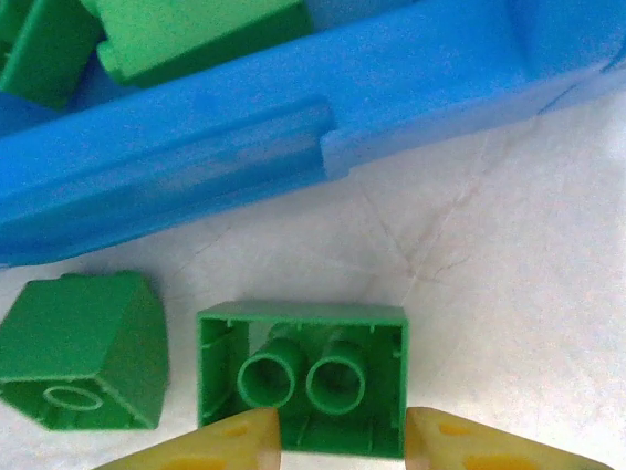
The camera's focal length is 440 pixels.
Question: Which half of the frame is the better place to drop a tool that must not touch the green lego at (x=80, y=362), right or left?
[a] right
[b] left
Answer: a

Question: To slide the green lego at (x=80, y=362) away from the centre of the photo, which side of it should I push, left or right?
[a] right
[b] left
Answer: a

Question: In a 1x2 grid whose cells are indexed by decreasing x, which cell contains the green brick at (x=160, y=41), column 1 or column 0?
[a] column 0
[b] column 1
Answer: b

